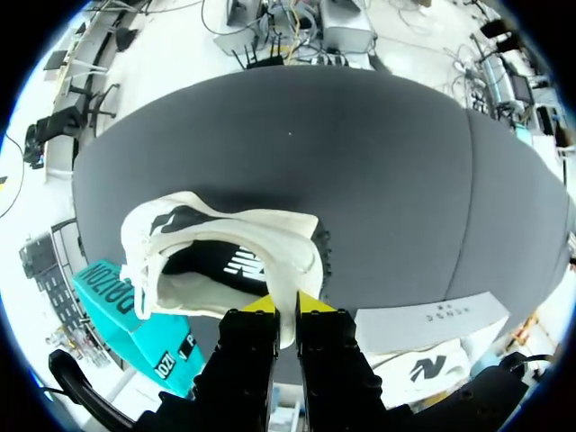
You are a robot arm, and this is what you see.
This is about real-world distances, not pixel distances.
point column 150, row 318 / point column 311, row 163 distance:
15.4 inches
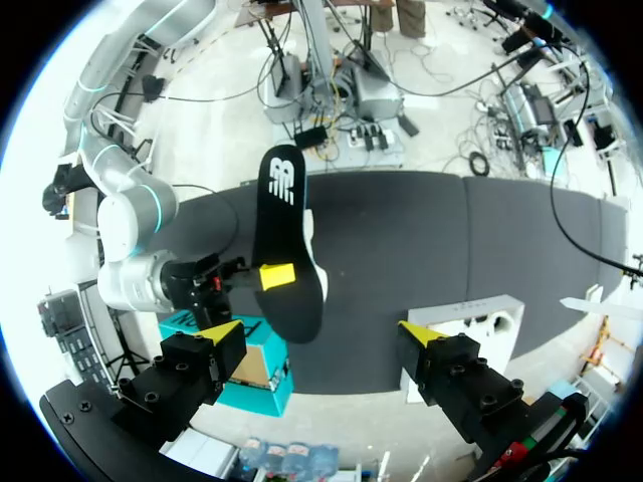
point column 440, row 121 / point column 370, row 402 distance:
89.2 inches
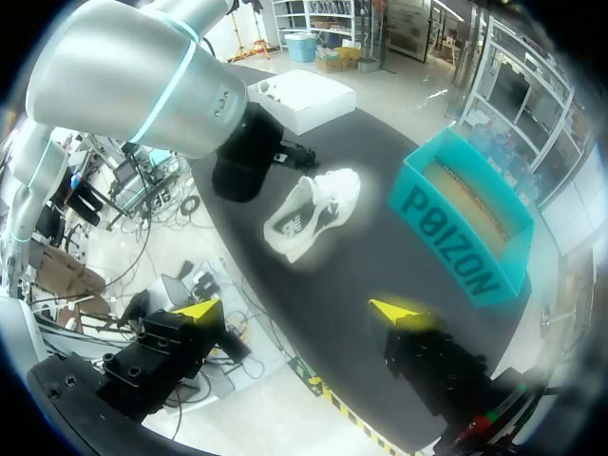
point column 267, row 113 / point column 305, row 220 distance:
11.2 inches
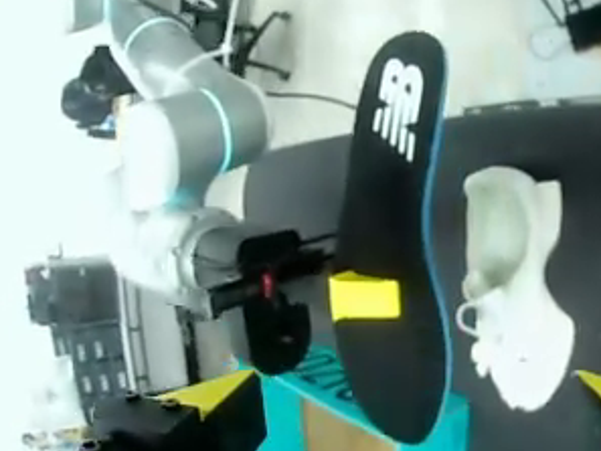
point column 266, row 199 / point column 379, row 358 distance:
28.7 inches
